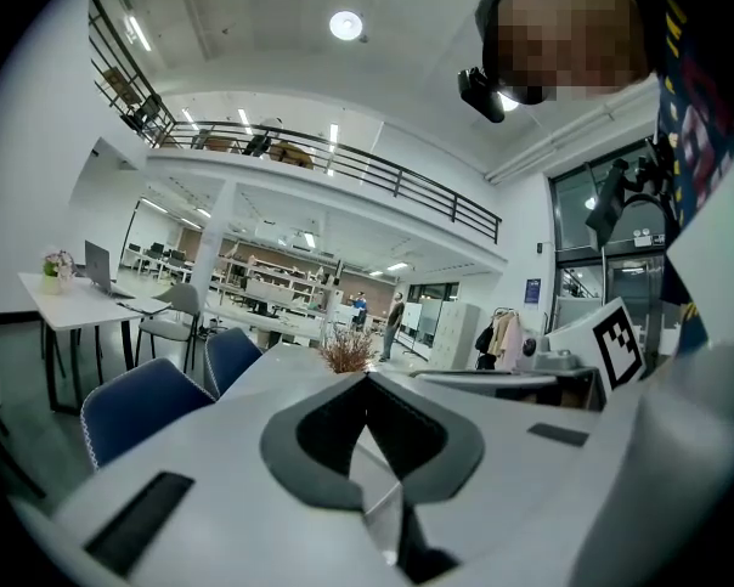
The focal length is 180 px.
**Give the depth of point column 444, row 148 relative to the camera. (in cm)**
336.1 cm

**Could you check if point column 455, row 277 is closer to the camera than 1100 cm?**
yes

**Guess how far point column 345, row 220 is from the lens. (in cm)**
356.4 cm

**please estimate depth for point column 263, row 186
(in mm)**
2329 mm

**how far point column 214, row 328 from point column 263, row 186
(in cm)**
231.8 cm

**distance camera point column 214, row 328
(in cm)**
234.3 cm

